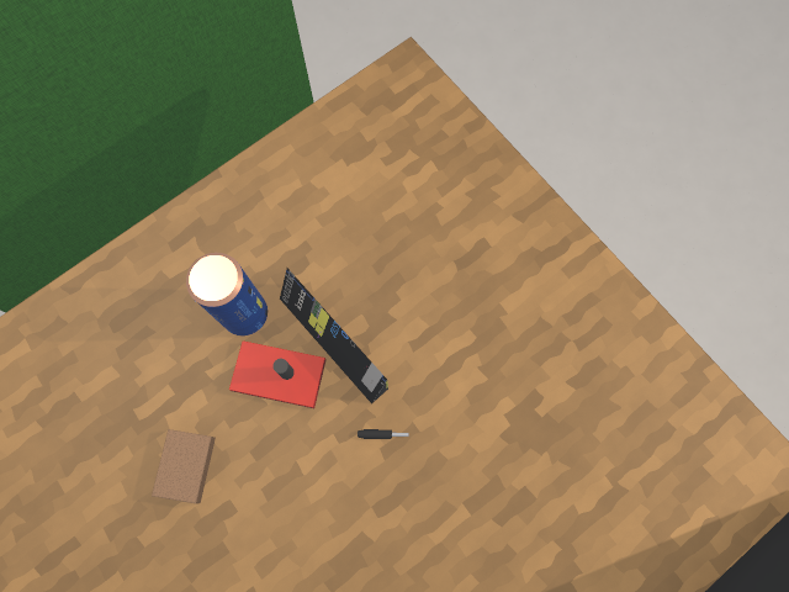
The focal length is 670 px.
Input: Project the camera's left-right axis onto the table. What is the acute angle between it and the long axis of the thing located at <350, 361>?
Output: 48°
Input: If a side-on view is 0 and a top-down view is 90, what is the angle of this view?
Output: 74°
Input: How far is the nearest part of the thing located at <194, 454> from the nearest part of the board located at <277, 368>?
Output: 0.05 meters
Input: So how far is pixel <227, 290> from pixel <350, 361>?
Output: 0.16 meters
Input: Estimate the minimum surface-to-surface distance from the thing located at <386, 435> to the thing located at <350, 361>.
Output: 0.03 meters
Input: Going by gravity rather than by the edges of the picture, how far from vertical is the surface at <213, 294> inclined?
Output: 89°
